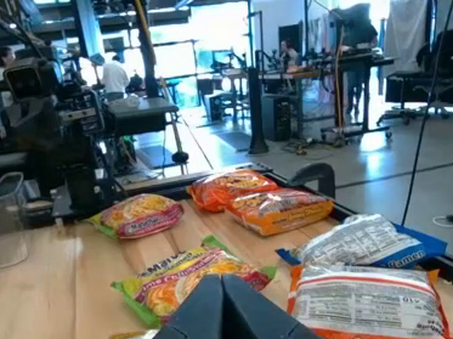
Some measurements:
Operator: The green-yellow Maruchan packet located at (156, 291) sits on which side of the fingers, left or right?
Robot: left
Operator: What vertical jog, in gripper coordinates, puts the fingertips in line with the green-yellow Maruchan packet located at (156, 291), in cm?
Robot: down: 15.3
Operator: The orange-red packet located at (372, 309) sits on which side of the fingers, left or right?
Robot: right
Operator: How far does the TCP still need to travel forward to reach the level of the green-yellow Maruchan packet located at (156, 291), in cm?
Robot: 25.8
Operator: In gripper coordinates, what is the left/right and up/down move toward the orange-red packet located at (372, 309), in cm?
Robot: right: 14.1; down: 12.4
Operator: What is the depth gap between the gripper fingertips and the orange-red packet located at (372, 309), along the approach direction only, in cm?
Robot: 18.0
